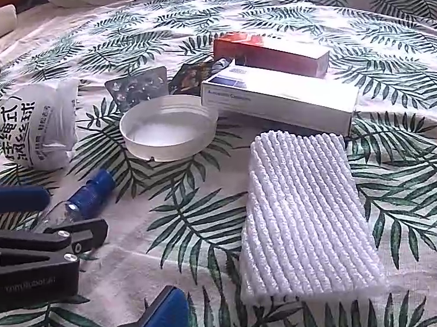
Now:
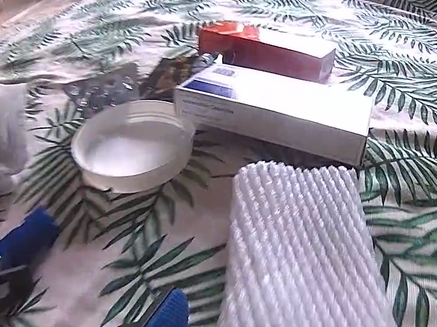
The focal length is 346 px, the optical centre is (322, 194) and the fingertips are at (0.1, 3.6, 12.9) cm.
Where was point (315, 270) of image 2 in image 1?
[312, 200]
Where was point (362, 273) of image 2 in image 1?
[347, 202]
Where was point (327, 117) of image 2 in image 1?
[320, 100]
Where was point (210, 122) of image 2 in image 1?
[231, 108]
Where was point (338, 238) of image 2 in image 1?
[329, 180]
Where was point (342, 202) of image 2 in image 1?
[332, 156]
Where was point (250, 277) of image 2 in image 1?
[264, 203]
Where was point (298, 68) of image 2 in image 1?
[298, 67]
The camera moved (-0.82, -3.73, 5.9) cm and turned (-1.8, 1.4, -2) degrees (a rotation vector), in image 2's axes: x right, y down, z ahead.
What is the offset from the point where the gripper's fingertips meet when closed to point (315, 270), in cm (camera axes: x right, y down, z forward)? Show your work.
Same point in image 1: (312, 200)
Lens distortion: small
Without the rotation = (312, 200) rotated by (1.8, -1.4, 2) degrees = (304, 189)
Disparity in y = 189 − 270 = -81 px
Pixels from centre = 189 − 194 = -5 px
Depth = (focal length × move down − pixels from centre × move ahead) / disparity = (346 × (-3.73) − (-5) × 5.9) / (-81) = (-1290.58 − (-29.5)) / (-81) = -1261.08 / (-81) = 15.6 cm
Right of the camera = (x − centre x) × depth / focal length = (315 − 322) × 15.6 / 346 = -0.3 cm
Down from the camera = (y − centre y) × depth / focal length = (270 − 194) × 15.6 / 346 = 3.4 cm
Offset = (right, down, depth) − fingertips = (-0.3, 3.4, 15.6) − (0.1, 3.6, 12.9) = (-0.4, -0.2, 2.7) cm
Is that point where the fingertips would close? no
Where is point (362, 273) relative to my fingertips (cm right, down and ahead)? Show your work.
Same point in image 1: (347, 202)
Lens distortion: small
Without the rotation = (347, 202) rotated by (1.8, -1.4, 2) degrees = (338, 192)
Disparity in y = 192 − 273 = -81 px
Pixels from centre = 192 − 194 = -2 px
Depth = (focal length × move down − pixels from centre × move ahead) / disparity = (346 × (-3.73) − (-2) × 5.9) / (-81) = (-1290.58 − (-11.8)) / (-81) = -1278.78 / (-81) = 15.8 cm
Right of the camera = (x − centre x) × depth / focal length = (362 − 322) × 15.8 / 346 = 1.8 cm
Down from the camera = (y − centre y) × depth / focal length = (273 − 194) × 15.8 / 346 = 3.6 cm
Offset = (right, down, depth) − fingertips = (1.8, 3.6, 15.8) − (0.1, 3.6, 12.9) = (1.7, 0.0, 2.9) cm
Is that point where the fingertips would close? no
